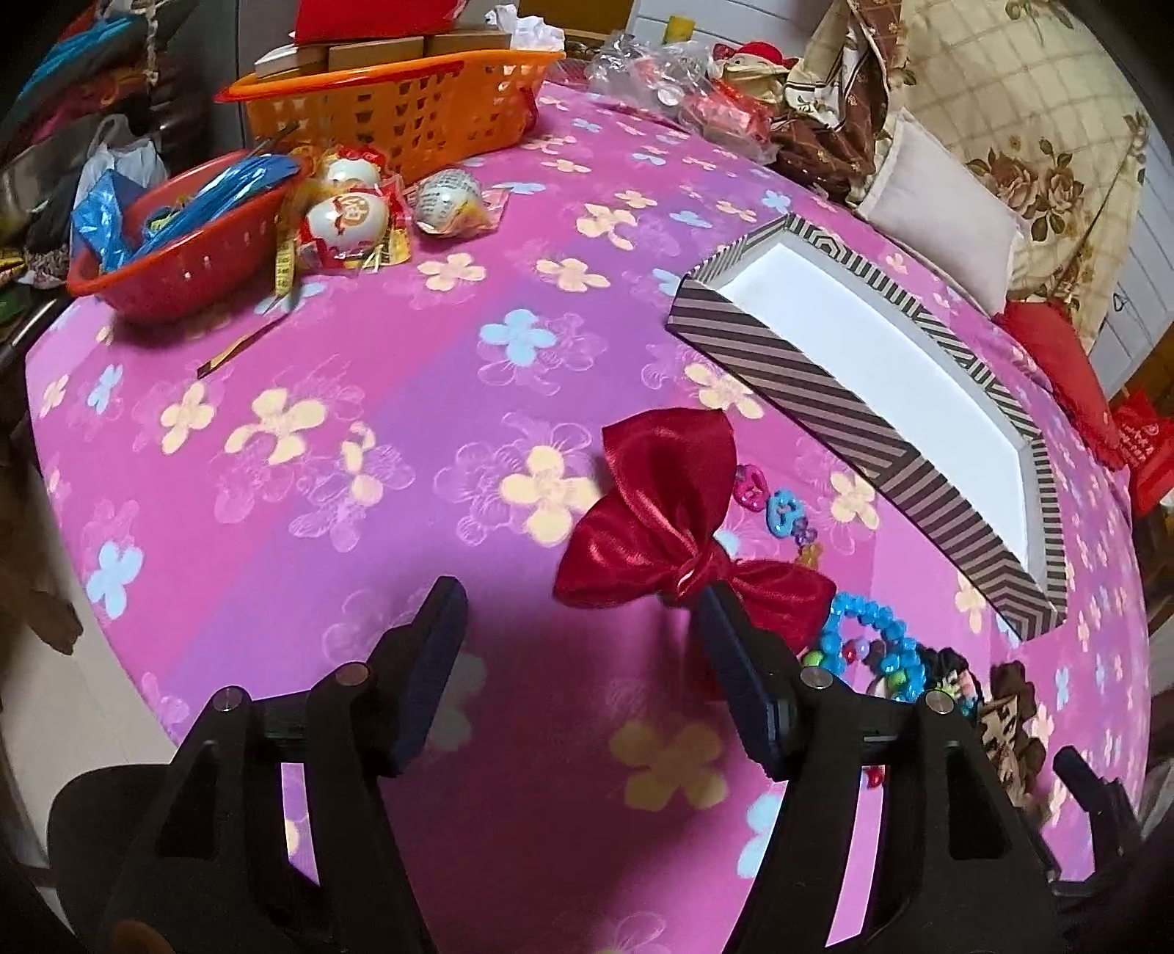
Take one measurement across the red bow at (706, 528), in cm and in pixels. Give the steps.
Actual span ≈ 6.3 cm
Endpoints: (691, 603), (729, 422)
Apparent span = sqrt((729 - 691)^2 + (603 - 422)^2) = 185 px
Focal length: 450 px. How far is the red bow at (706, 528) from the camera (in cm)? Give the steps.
Depth = focal length * actual span / apparent span = 450 * 6.3 / 185 = 15.3 cm
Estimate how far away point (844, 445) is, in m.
0.21
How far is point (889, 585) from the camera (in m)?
0.18
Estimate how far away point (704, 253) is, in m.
0.30
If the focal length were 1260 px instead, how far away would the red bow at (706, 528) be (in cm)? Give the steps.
Depth = focal length * actual span / apparent span = 1260 * 6.3 / 185 = 42.9 cm
